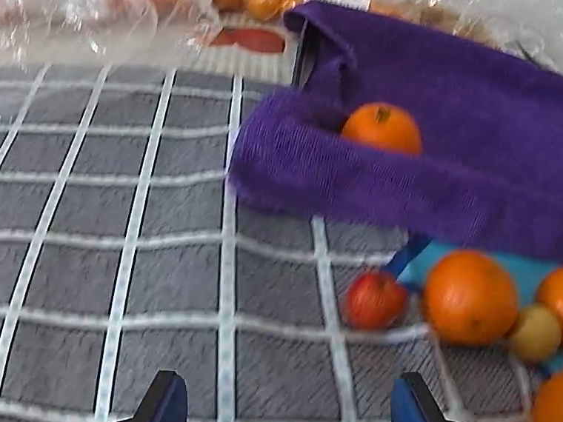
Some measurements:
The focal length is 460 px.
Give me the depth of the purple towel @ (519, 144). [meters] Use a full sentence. Seen from the camera, the purple towel @ (519, 144) lies at a depth of 0.290 m.
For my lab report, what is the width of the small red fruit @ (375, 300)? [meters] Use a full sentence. The width of the small red fruit @ (375, 300) is 0.025 m.
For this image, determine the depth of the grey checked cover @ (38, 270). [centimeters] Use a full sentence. From the viewpoint of this photo, the grey checked cover @ (38, 270) is 16.6 cm away.
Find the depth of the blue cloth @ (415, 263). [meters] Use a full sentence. The blue cloth @ (415, 263) sits 0.202 m from the camera.
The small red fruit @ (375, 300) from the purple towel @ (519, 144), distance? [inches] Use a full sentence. The distance from the small red fruit @ (375, 300) to the purple towel @ (519, 144) is 8.1 in.
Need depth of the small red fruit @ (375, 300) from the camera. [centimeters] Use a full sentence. The estimated depth of the small red fruit @ (375, 300) from the camera is 16.8 cm.
